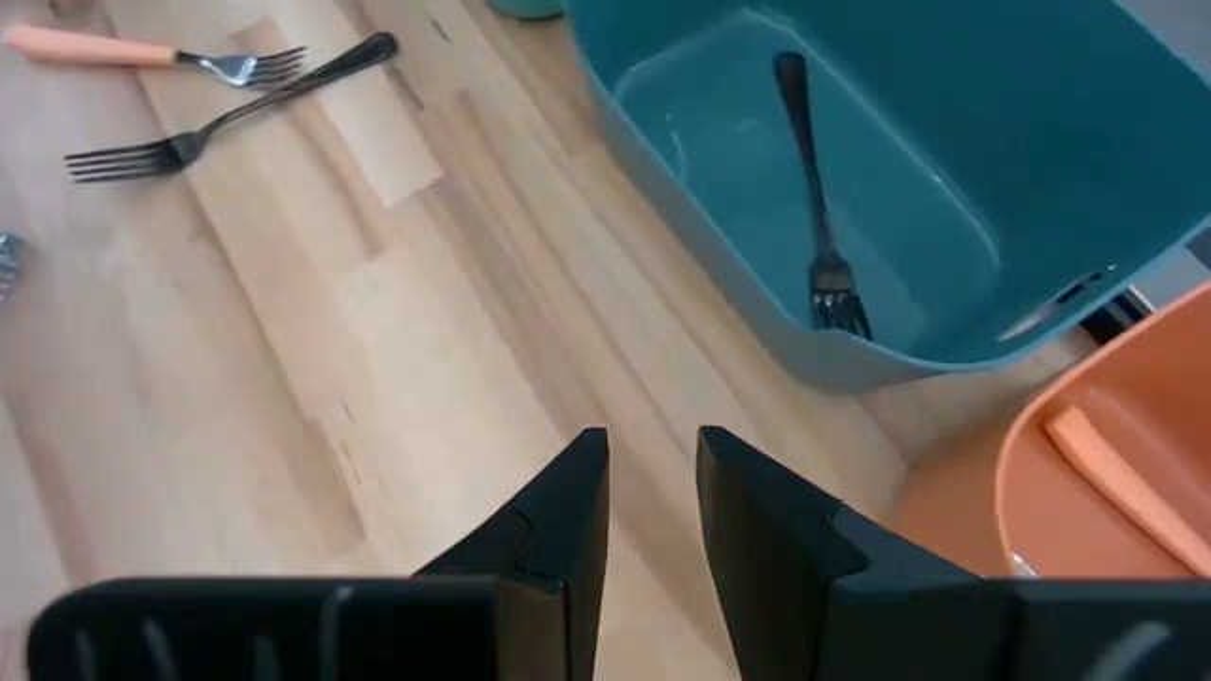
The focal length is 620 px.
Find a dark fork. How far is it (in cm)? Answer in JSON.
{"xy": [161, 157], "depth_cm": 37.8}
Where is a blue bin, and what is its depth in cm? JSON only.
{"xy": [1011, 112], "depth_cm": 30.8}
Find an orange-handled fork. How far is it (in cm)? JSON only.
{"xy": [44, 44], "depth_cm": 39.7}
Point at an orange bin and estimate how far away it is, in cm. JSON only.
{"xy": [1070, 490], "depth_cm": 30.5}
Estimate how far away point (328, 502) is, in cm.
31.4
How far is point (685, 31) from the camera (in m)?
0.388
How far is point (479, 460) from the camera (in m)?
0.319
